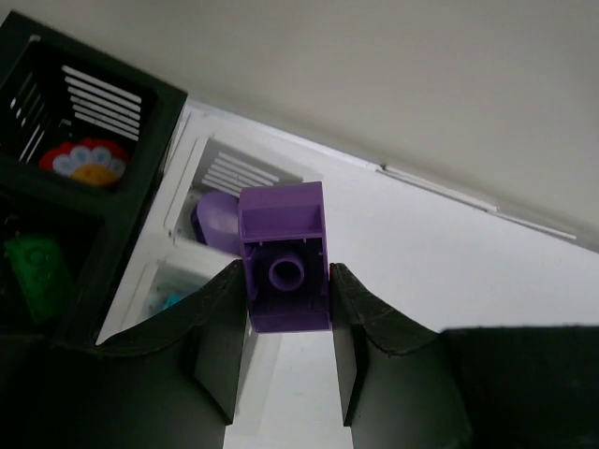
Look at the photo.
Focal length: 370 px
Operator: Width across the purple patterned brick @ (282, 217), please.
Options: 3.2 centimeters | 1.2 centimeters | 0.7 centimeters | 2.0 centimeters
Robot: 3.2 centimeters
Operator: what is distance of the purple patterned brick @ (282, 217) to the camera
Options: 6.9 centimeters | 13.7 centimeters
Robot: 13.7 centimeters
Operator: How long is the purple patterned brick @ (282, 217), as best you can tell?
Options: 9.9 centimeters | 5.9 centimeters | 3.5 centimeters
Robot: 5.9 centimeters
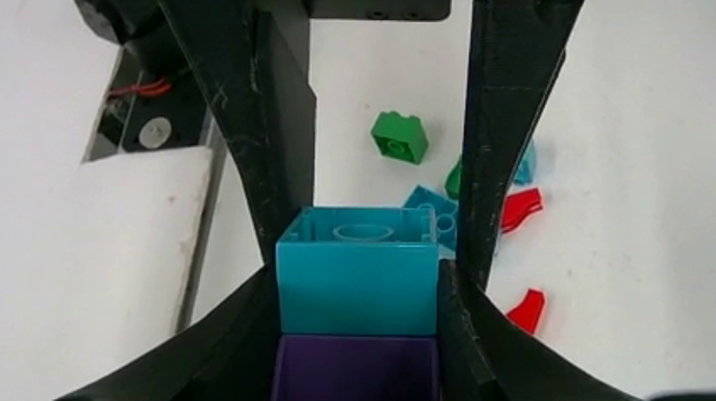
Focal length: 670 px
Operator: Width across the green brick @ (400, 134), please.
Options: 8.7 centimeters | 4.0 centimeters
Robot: 4.0 centimeters
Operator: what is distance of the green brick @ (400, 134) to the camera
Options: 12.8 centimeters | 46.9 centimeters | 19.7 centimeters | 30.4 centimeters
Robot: 46.9 centimeters
